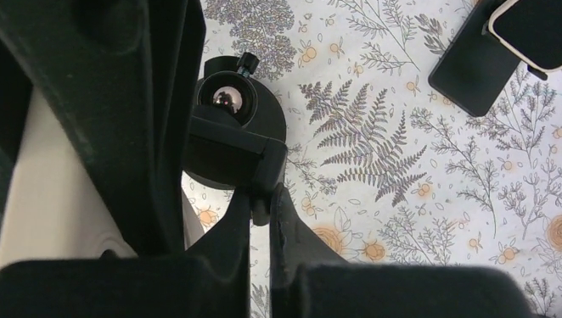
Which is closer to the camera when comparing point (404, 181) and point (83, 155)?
point (83, 155)

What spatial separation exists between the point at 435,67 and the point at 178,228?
1.169 feet

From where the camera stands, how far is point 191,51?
105 millimetres

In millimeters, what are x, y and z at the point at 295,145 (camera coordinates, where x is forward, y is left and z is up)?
(370, -14, 14)

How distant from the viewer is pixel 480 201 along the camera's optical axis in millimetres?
395

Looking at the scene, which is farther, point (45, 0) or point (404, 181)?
point (404, 181)

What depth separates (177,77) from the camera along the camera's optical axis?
0.102 meters

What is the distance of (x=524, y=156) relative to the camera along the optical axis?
398 mm

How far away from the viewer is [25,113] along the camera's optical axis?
0.066 m

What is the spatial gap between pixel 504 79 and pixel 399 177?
0.489 ft

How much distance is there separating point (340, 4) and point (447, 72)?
5.09 inches

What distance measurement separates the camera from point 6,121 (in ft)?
0.199

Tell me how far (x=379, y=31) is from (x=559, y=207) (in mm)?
271

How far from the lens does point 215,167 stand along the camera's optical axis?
14.1 centimetres

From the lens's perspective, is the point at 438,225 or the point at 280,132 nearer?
the point at 280,132

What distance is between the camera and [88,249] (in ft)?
0.206

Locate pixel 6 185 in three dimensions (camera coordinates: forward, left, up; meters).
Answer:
(0.065, 0.051, -0.005)

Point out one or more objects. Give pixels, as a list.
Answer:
- ball joint (228, 98)
